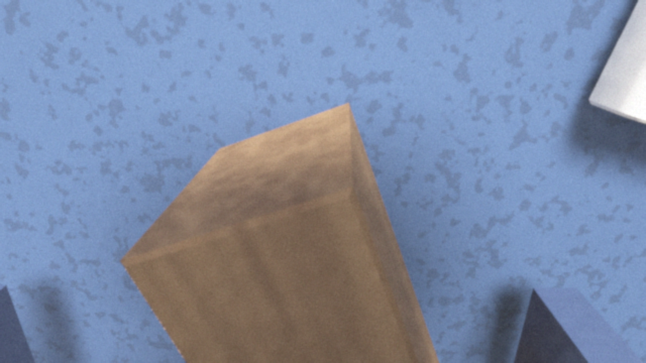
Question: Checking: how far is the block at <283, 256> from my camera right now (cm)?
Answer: Its depth is about 4.4 cm.

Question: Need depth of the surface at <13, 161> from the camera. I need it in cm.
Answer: About 8.7 cm from the camera.

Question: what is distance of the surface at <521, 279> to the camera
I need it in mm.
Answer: The depth is 93 mm.

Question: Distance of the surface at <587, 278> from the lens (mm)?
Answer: 92 mm from the camera.

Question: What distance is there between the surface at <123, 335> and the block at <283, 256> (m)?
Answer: About 0.083 m apart.

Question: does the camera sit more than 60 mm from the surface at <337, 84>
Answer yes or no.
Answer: Yes

